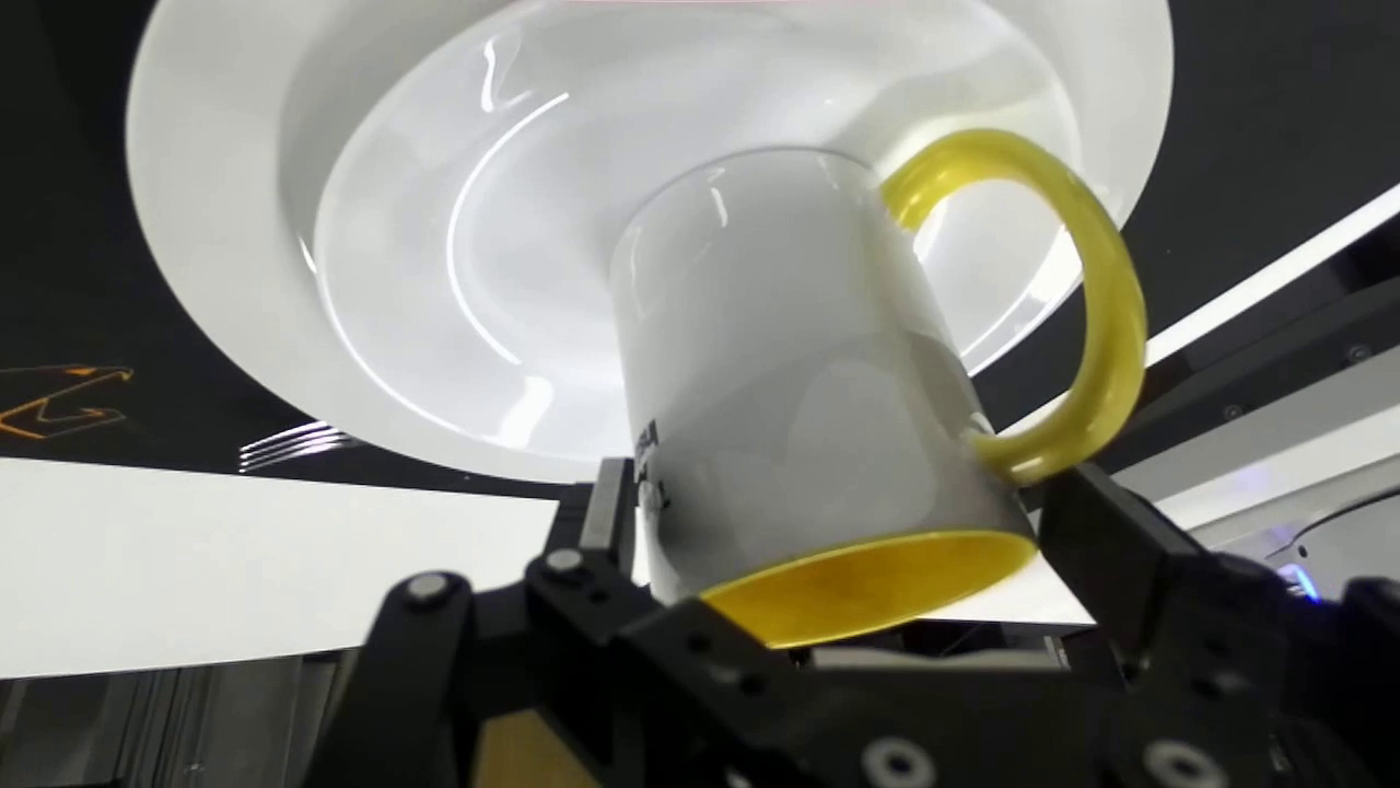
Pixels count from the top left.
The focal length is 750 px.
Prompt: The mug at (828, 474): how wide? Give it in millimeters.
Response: Roughly 106 mm.

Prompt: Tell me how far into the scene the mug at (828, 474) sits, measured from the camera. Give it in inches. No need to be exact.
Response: 5 in, roughly.

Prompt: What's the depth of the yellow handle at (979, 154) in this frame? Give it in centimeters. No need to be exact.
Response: 16 cm or so.

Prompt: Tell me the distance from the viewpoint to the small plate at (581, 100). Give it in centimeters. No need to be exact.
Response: Roughly 15 cm.

